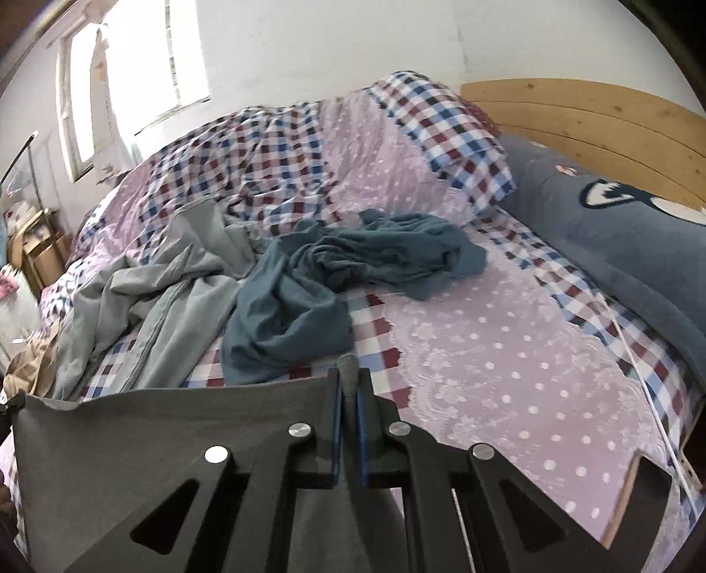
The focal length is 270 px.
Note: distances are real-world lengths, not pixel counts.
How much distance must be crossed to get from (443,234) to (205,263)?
0.38 metres

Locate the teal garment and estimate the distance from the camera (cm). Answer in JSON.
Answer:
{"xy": [309, 309], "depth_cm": 27.7}

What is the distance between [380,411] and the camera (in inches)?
3.61

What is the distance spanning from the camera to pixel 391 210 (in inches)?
20.18

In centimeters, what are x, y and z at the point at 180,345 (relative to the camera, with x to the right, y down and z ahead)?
(-20.3, 4.8, 28.1)

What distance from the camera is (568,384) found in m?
0.20

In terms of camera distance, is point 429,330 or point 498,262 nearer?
point 429,330

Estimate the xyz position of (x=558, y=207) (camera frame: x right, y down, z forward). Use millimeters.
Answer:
(409, -192, 385)

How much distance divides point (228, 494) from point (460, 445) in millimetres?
184

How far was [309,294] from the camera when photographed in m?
0.31

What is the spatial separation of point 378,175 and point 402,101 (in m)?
0.19

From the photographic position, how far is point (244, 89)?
0.78 metres

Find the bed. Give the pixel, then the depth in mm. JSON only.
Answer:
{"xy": [508, 362], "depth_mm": 238}

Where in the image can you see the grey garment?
(177, 423)

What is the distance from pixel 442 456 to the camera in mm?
65

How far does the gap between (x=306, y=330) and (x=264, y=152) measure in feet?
1.89

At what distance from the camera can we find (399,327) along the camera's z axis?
0.30 metres

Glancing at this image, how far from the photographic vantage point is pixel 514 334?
264 millimetres

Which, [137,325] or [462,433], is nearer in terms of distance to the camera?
[462,433]

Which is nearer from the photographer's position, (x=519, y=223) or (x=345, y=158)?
(x=519, y=223)
